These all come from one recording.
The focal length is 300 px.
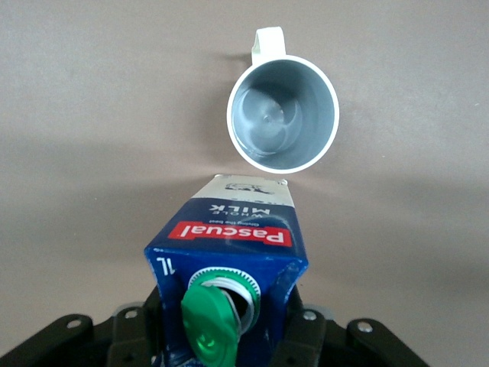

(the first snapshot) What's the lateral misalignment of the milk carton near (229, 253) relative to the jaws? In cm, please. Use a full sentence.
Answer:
The off-center distance of the milk carton near (229, 253) from the gripper centerline is 0.4 centimeters to the right.
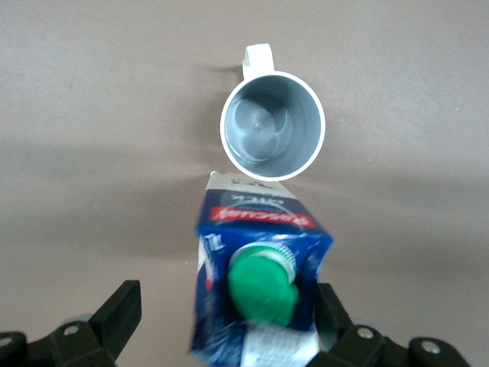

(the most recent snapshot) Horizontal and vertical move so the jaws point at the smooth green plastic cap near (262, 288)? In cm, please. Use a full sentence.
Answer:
The lateral and vertical move bringing the gripper in line with the smooth green plastic cap near (262, 288) is 1.8 centimeters to the right and 1.8 centimeters up.
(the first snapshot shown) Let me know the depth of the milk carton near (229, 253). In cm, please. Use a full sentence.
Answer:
The milk carton near (229, 253) has a depth from the camera of 11.2 centimeters.
